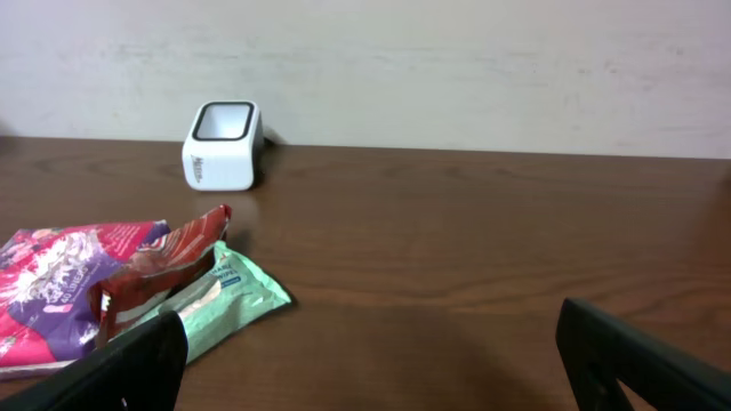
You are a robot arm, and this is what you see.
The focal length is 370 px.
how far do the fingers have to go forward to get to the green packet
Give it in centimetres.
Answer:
About 15.0 cm.
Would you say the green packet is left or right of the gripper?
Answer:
Left.
